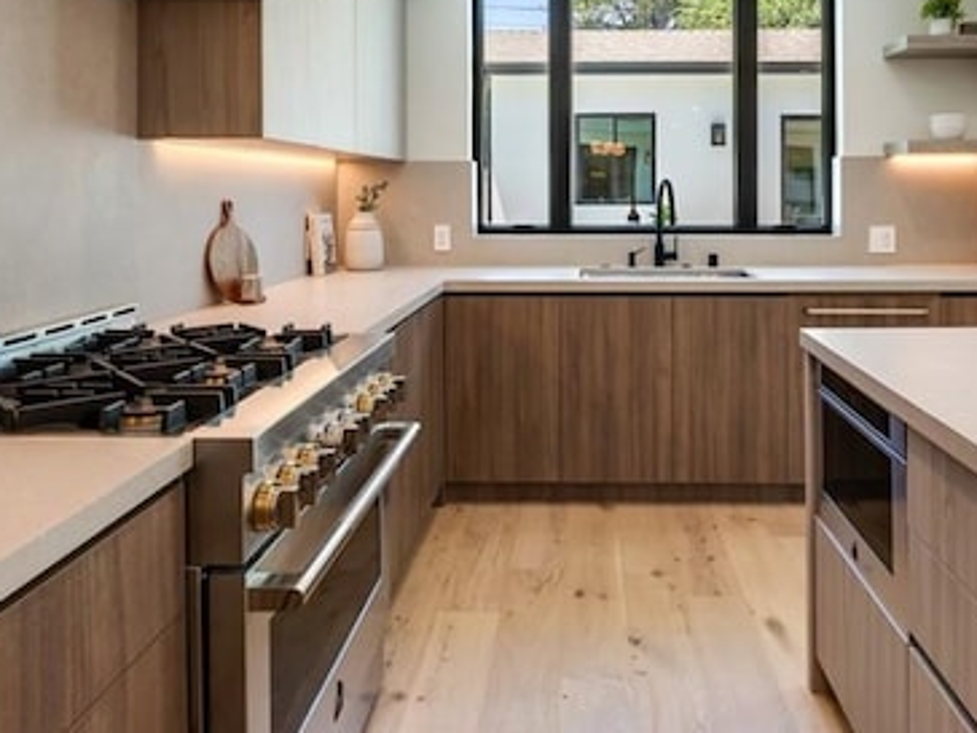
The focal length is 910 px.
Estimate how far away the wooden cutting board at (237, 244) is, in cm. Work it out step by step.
Endpoints: (224, 198), (238, 303)
Actual size ≈ 30.8 cm
Apparent size = √((238 - 224)² + (303 - 198)²) = 106 px
Depth = focal length × actual size / apparent size = 910 × 30.8 / 106 = 264.4 cm
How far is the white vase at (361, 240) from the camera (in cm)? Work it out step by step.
Endpoints: (363, 211), (363, 270)
Actual size ≈ 24.7 cm
Apparent size = 270 - 211 = 59 px
Depth = focal length × actual size / apparent size = 910 × 24.7 / 59 = 381.0 cm
